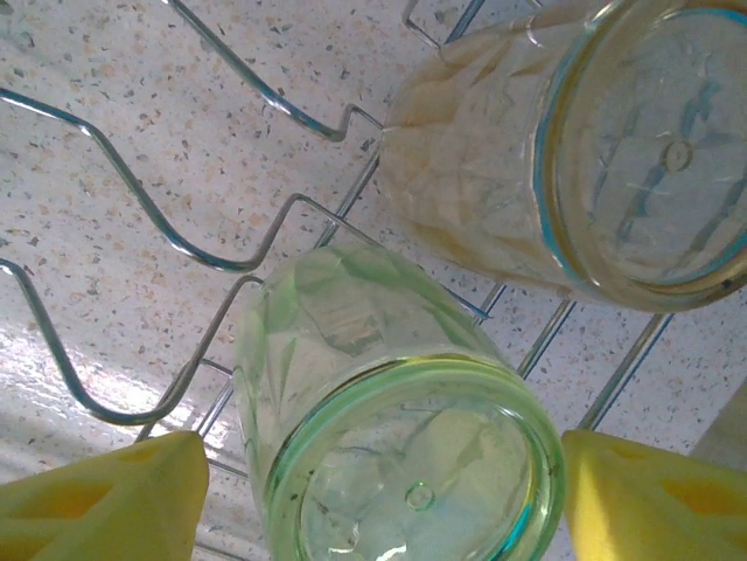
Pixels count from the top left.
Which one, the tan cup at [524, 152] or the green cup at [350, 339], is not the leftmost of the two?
The tan cup.
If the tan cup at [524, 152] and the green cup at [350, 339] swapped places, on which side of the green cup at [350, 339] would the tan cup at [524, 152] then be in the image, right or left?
Left.
